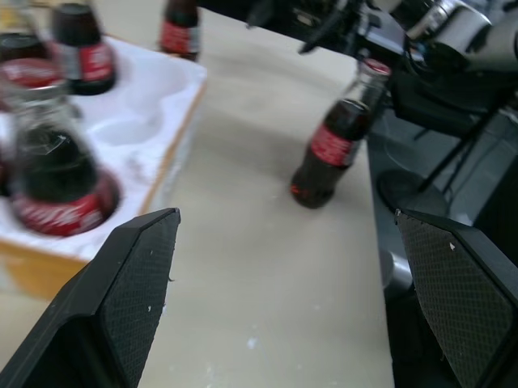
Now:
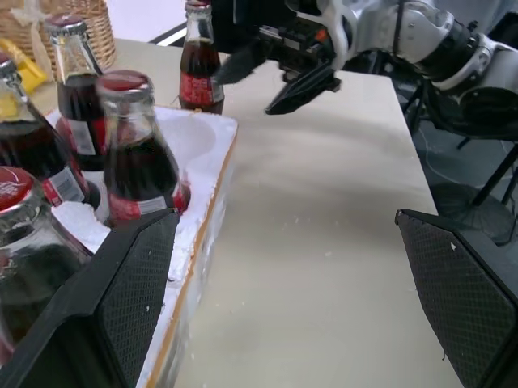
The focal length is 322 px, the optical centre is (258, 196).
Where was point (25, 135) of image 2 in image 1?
[25, 48]
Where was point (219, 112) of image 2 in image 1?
[194, 60]
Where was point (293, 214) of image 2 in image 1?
[248, 160]
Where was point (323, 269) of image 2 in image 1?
[266, 205]
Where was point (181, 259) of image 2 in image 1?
[151, 167]
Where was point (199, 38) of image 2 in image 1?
out of view
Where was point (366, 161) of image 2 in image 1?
hidden
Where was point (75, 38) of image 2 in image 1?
out of view
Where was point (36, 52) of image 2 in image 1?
out of view
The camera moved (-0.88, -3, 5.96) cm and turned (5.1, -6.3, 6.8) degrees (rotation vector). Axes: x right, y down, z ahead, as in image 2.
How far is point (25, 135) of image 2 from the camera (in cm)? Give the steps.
Same point in image 1: (25, 48)
Lens distortion: small
Without the rotation = (25, 48) rotated by (-5.1, 6.3, -6.8) degrees = (69, 114)
Shift in x = 69 − 25 = 44 px
Pixels from centre = 69 − 258 = -189 px
Depth = (focal length × move right − pixels from centre × move ahead) / shift = (322 × (-0.88) − (-189) × 5.96) / 44 = (-283.36 − (-1126.44)) / 44 = 843.08 / 44 = 19.2 cm
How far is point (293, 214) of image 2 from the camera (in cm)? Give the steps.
Same point in image 1: (248, 160)
Lens distortion: small
Without the rotation = (248, 160) rotated by (-5.1, 6.3, -6.8) degrees = (281, 188)
Shift in y = 188 − 214 = -26 px
Pixels from centre = 188 − 196 = -8 px
Depth = (focal length × move down − pixels from centre × move ahead) / shift = (322 × (-3) − (-8) × 5.96) / (-26) = (-966 − (-47.68)) / (-26) = -918.32 / (-26) = 35.3 cm
